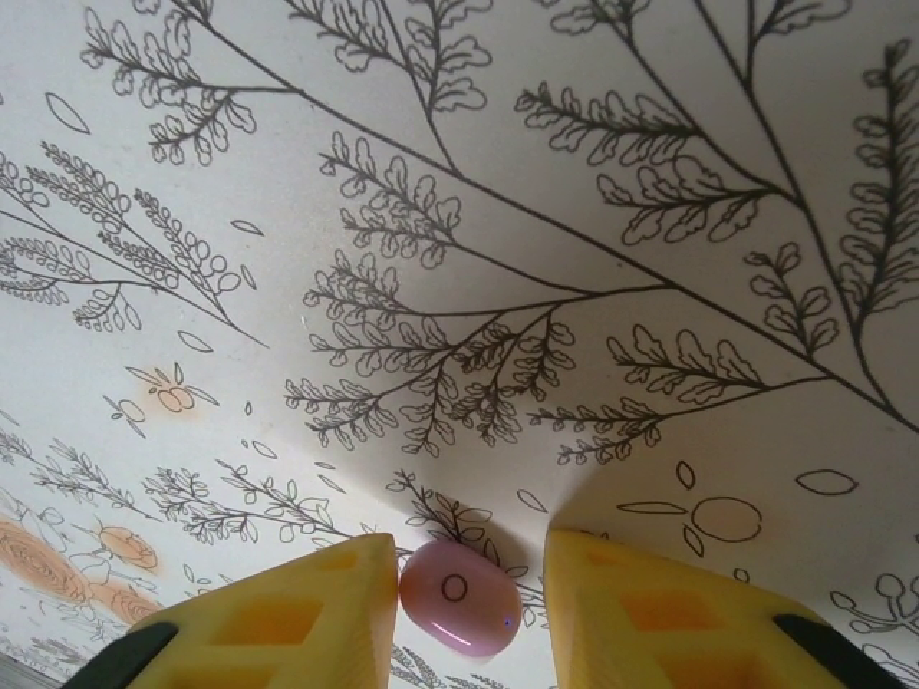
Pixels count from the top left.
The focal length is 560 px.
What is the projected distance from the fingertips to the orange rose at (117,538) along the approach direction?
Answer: About 1.6 inches, forward only.
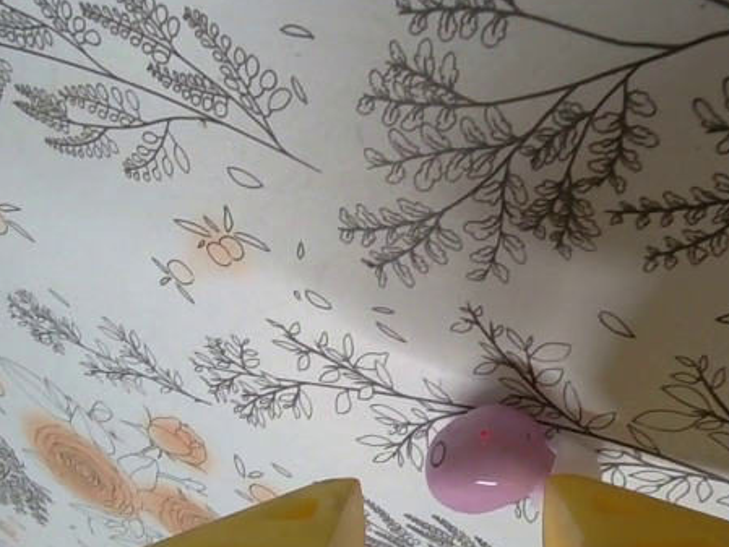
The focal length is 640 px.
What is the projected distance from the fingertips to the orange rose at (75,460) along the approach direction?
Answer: About 3.0 inches, forward only.
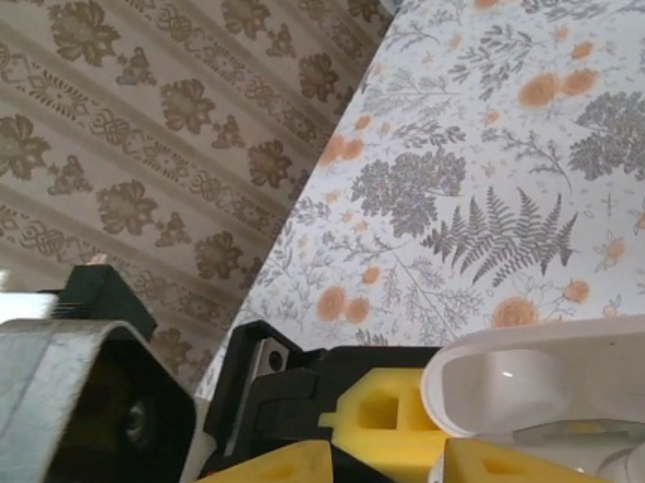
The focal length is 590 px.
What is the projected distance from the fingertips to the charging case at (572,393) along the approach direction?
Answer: About 1.0 inches, forward only.
